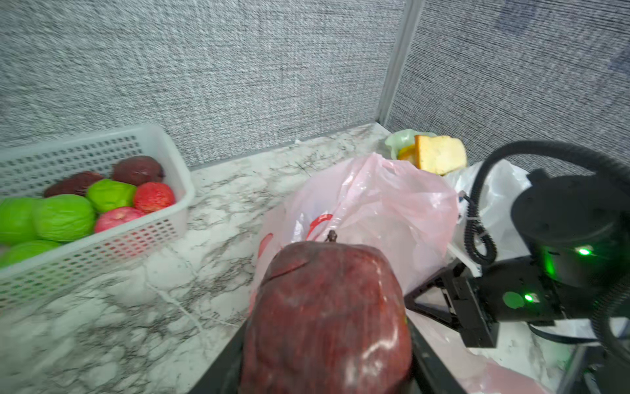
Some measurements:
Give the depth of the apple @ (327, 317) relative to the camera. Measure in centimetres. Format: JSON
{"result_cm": 7}
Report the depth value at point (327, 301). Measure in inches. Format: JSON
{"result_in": 3}
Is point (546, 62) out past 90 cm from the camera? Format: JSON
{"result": false}
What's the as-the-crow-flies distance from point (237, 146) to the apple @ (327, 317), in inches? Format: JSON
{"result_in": 25}
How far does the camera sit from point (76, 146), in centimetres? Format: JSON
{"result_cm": 40}
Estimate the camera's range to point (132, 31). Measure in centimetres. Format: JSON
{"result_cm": 39}
